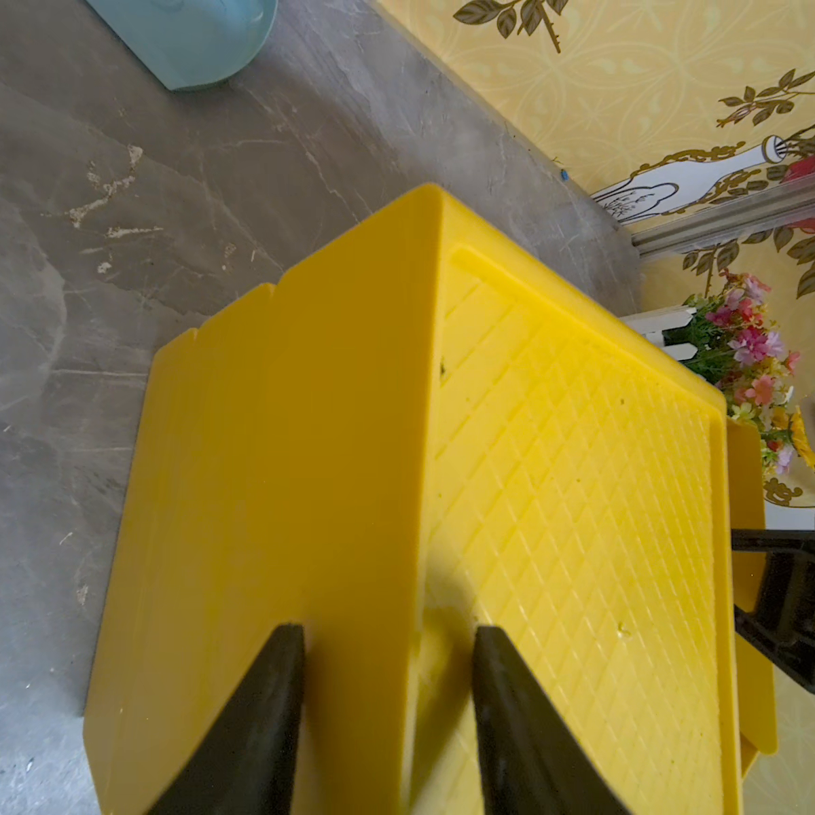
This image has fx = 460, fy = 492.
Seen from the wrist camera, the blue dustpan @ <193, 41> is offset from the fingertips by 11.5 cm left.
For the arm to point straight at the blue dustpan @ <193, 41>, its up/down shift in the gripper's own frame is 14.5 cm up.
